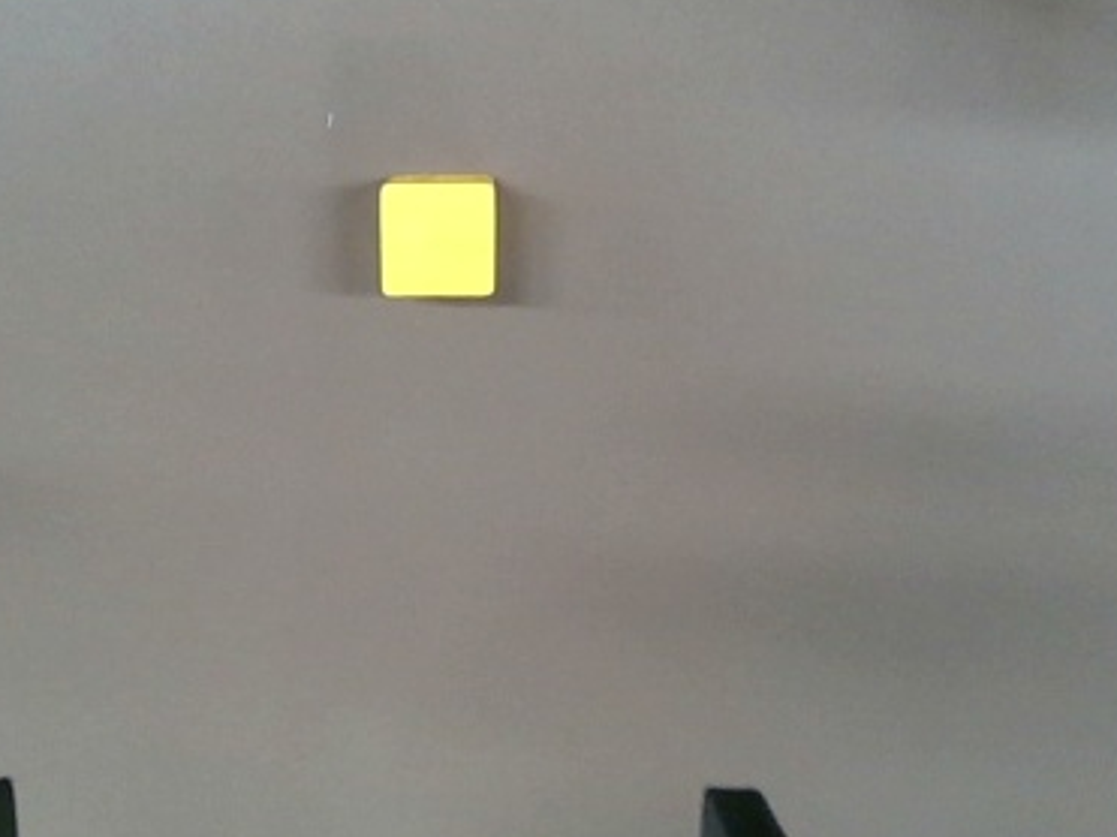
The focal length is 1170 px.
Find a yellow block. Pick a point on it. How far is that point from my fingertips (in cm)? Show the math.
Where the fingertips would meet: pixel (370, 817), depth ≈ 16.4 cm
Yellow block: pixel (435, 221), depth ≈ 48.8 cm
Ahead = object depth - fingertip depth = 48.8 - 16.4 = 32.4 cm
Right of the fingertips ≈ 0.6 cm
Down from the fingertips ≈ -13.1 cm
Distance = √(ahead² + right² + down²) = √(32.4² + 0.6² + (-13.1)²) = 35.0 cm
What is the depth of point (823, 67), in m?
0.530
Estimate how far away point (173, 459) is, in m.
0.585
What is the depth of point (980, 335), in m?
0.557
